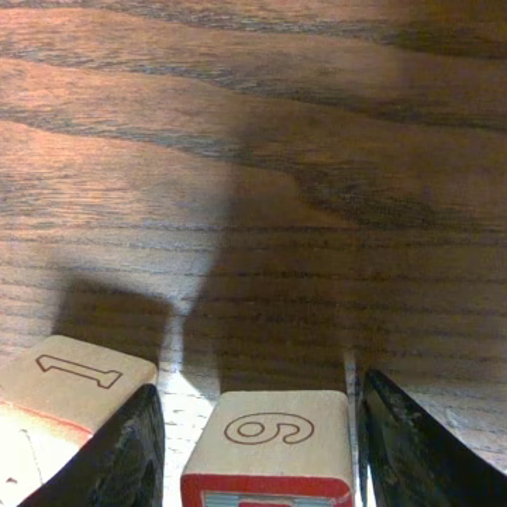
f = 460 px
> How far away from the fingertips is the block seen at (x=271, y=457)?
1.5 centimetres.
